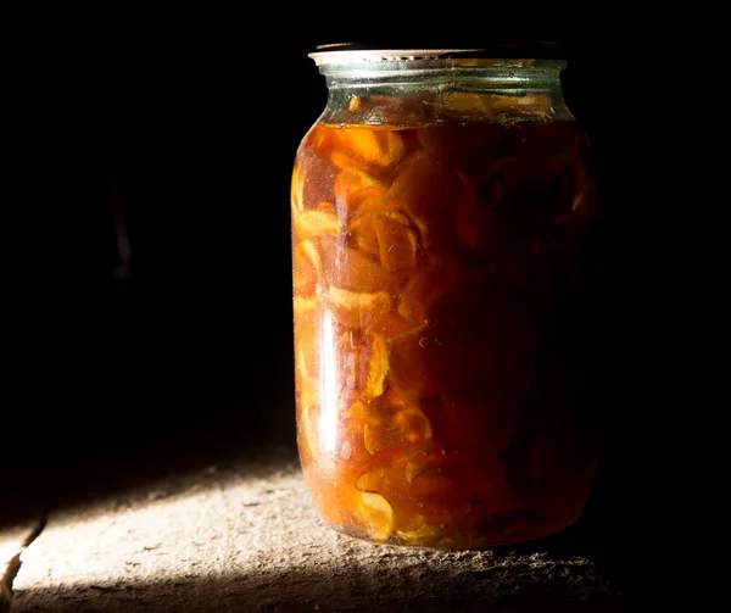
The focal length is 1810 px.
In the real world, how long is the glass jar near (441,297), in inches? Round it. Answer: 7 in.
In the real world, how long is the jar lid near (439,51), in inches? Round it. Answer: 3 in.
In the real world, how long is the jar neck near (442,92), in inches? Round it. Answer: 3 in.
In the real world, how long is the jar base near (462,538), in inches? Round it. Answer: 3 in.
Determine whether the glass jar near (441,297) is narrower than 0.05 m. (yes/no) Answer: No.
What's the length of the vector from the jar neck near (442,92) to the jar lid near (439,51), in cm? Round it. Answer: 2 cm.
